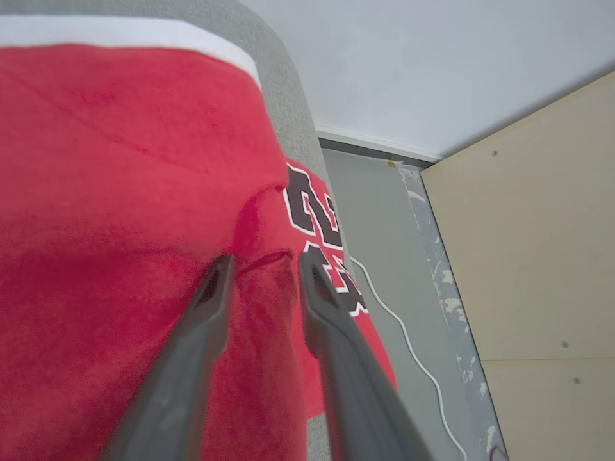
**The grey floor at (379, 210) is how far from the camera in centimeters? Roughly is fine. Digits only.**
90

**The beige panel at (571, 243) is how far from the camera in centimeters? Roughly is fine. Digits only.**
76

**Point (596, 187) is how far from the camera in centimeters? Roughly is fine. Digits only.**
72

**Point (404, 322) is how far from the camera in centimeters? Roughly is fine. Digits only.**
78

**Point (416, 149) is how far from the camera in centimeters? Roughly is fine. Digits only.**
95

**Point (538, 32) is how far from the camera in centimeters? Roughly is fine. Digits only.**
61

